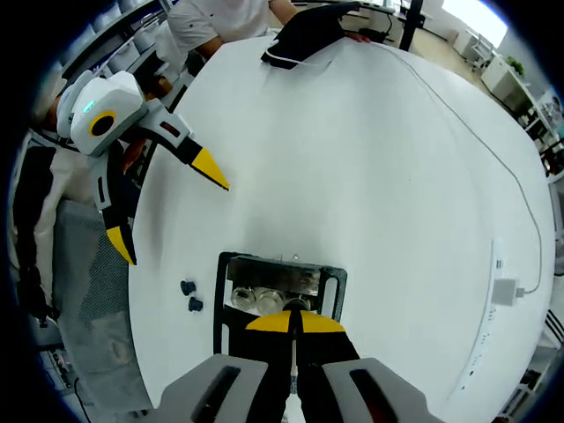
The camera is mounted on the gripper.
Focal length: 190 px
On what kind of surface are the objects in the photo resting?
A smooth white tabletop
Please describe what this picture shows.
Two grippers with black and yellow fingers are positioned at a white table, one of them over a black-framed tray holding small round items, while a person in a light top is partly visible at the far edge.
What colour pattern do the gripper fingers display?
The fingers are black with yellow tips.
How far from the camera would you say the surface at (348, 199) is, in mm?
197
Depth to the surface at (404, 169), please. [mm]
197
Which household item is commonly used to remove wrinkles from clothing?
A clothes iron
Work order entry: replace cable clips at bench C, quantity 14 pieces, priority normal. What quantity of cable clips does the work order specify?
14 pieces
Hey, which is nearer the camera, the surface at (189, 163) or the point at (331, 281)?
surface at (189, 163)
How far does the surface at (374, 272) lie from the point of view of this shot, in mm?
180
